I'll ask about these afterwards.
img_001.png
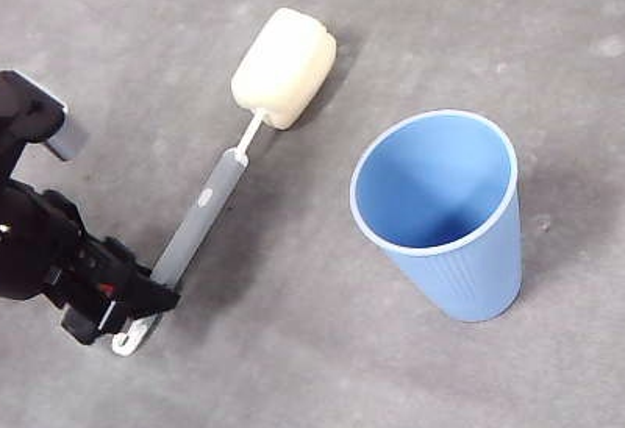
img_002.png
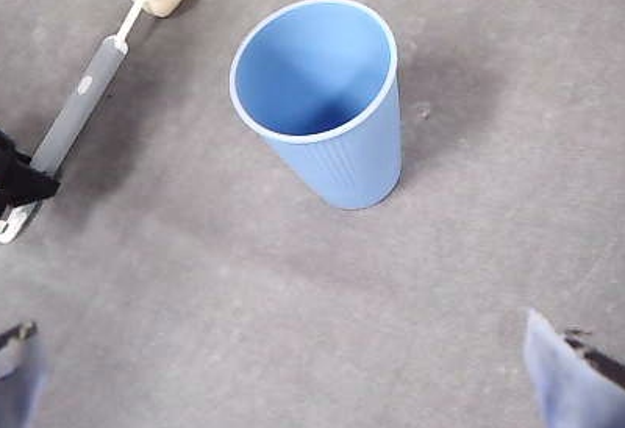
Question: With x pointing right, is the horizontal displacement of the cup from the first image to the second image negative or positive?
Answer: negative

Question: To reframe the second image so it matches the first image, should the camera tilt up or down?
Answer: up

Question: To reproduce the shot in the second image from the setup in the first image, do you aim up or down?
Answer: down

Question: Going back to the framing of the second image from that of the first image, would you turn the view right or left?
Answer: right

